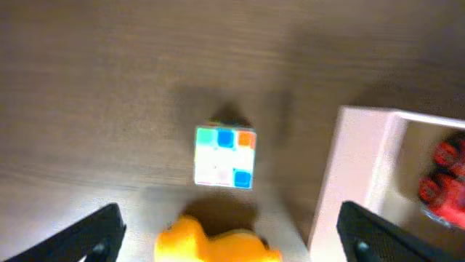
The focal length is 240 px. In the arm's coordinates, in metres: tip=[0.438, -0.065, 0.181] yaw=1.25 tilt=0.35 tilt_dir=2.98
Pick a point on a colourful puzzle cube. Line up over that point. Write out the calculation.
Colourful puzzle cube: at (225, 143)
Spot straight below the gripper: (240, 153)
Error right in the image: about -0.015 m
Error up in the image: about 0.010 m
Image right, in the arm's axes = (cos(yaw), sin(yaw)) = (cos(1.25), sin(1.25)) = (0.315, 0.949)
Image up, in the arm's axes = (-sin(yaw), cos(yaw)) = (-0.949, 0.315)
Move = error right * image right + error up * image up = -0.015 * (0.315, 0.949) + 0.010 * (-0.949, 0.315) = (-0.014, -0.011) m
Goal = tip + move = (0.438, -0.065) + (-0.014, -0.011) = (0.424, -0.076) m
Length of the move = sqrt((-0.014)^2 + (-0.011)^2) = 0.018 m
Lined up to begin with (within 0.02 m)? 0.018 < 0.02, so yes
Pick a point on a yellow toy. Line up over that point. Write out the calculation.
Yellow toy: at (183, 244)
Spot straight below the gripper: (240, 153)
Error right in the image: about -0.059 m
Error up in the image: about -0.102 m
Image right, in the arm's axes = (cos(yaw), sin(yaw)) = (cos(1.25), sin(1.25)) = (0.315, 0.949)
Image up, in the arm's axes = (-sin(yaw), cos(yaw)) = (-0.949, 0.315)
Move = error right * image right + error up * image up = -0.059 * (0.315, 0.949) + (-0.102) * (-0.949, 0.315) = (0.078, -0.088) m
Goal = tip + move = (0.438, -0.065) + (0.078, -0.088) = (0.516, -0.153) m
Length of the move = sqrt(0.078^2 + (-0.088)^2) = 0.118 m
Lined up to begin with (within 0.02 m)? 0.118 >= 0.02, so no
